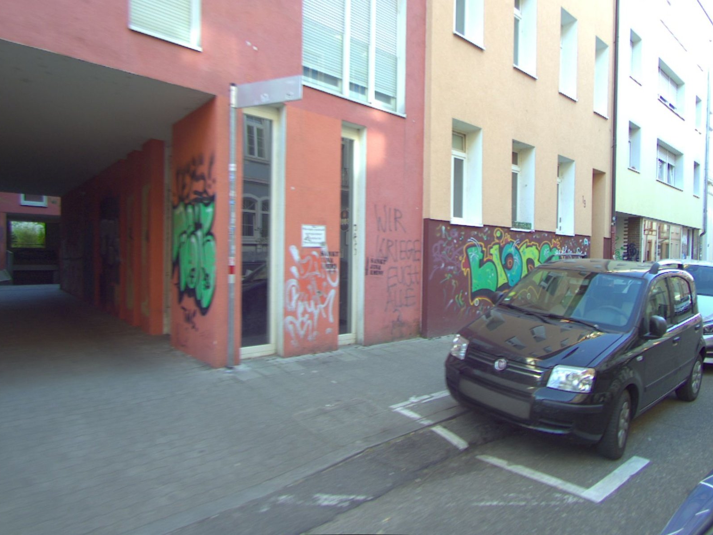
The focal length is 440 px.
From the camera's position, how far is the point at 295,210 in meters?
5.93

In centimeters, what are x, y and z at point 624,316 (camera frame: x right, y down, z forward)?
(240, 42, 395)

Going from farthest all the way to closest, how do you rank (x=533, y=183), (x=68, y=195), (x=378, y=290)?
(x=68, y=195)
(x=533, y=183)
(x=378, y=290)

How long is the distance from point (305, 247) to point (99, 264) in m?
6.81

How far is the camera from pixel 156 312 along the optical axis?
23.7 feet

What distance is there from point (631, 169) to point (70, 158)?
1485 cm

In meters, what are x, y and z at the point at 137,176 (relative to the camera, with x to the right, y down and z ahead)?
(-3.92, -1.57, 7.94)

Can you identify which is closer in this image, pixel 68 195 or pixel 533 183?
pixel 533 183

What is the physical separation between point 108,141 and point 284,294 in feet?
14.2

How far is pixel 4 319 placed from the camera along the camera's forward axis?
8315 millimetres

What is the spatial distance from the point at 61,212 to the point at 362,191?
12.4 meters

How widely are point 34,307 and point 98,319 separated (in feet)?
9.31

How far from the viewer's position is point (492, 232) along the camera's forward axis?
342 inches

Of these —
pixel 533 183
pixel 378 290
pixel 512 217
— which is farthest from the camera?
pixel 533 183

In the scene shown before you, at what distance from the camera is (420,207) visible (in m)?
7.53

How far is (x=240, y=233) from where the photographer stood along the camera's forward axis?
5392mm

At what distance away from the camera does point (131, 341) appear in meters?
6.56

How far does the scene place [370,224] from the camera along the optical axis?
267 inches

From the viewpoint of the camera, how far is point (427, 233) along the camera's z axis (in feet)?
24.7

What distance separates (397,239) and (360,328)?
4.95 ft

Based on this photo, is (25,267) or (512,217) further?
(25,267)

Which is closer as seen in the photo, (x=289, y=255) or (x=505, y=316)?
(x=505, y=316)

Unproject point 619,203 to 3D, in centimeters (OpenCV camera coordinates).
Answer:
(774, -181, 1297)
